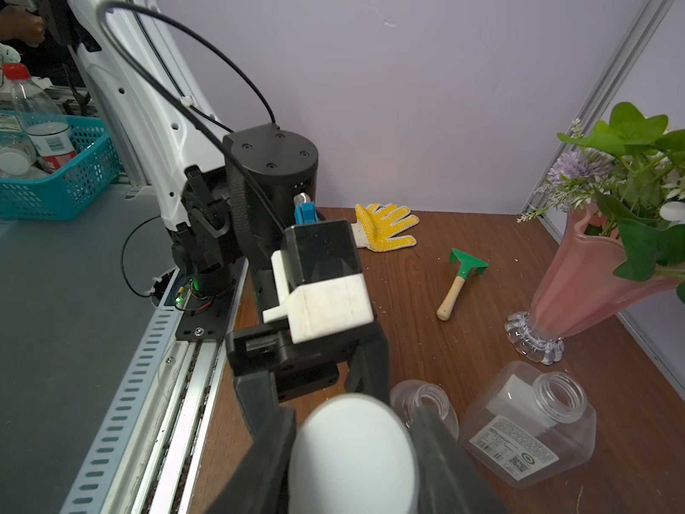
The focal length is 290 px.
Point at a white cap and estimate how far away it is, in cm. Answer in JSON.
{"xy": [354, 464], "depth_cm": 7.5}
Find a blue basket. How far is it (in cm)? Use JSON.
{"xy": [54, 197], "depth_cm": 56.7}
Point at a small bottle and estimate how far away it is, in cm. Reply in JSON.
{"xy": [528, 423], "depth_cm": 28.3}
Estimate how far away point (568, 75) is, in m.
0.584
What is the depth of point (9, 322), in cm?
44.3
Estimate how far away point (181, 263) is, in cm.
42.4
